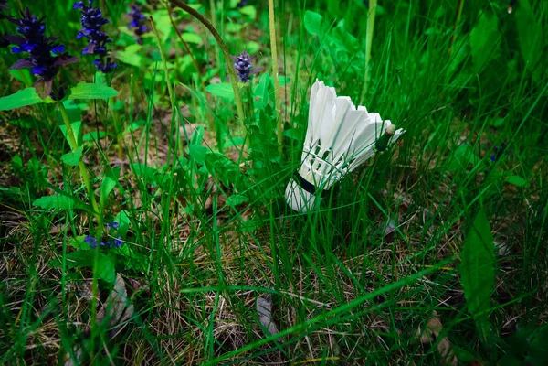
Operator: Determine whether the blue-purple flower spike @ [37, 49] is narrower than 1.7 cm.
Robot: nope
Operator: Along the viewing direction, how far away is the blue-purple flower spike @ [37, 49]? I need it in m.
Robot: ~0.368 m
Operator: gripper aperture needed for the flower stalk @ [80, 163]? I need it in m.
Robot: ~0.004 m
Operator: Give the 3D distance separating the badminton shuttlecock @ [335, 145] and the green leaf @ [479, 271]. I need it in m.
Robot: ~0.121 m
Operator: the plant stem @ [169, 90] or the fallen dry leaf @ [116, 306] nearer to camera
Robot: the fallen dry leaf
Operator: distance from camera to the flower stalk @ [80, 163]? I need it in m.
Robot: ~0.398 m
